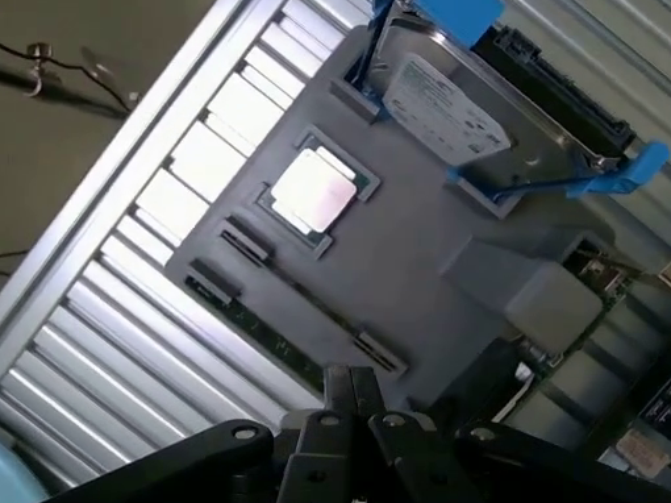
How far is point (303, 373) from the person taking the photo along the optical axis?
0.337 meters

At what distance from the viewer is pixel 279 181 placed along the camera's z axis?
0.316m

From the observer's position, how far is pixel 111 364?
1.172 feet

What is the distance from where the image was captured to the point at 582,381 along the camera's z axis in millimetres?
358

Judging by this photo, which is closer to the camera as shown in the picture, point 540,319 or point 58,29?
point 540,319

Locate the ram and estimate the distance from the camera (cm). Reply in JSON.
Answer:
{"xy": [263, 331], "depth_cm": 33.1}

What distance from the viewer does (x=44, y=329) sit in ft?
1.160

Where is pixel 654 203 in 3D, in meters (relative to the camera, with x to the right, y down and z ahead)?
(0.208, -0.032, 0.344)

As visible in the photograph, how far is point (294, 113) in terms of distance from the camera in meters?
0.327

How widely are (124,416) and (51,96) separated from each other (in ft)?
1.208

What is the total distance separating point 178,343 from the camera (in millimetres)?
355

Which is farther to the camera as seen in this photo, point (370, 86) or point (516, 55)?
point (370, 86)

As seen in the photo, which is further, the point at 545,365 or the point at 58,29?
the point at 58,29

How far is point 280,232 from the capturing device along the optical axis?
0.332 m

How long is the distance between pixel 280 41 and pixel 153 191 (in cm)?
13.0

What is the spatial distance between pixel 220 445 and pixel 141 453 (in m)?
0.308

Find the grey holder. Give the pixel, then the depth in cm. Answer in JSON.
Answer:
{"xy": [416, 253], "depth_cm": 33.5}

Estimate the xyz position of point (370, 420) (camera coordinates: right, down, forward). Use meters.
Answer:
(0.008, 0.038, 0.117)

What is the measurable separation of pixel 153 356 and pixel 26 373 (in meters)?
0.094
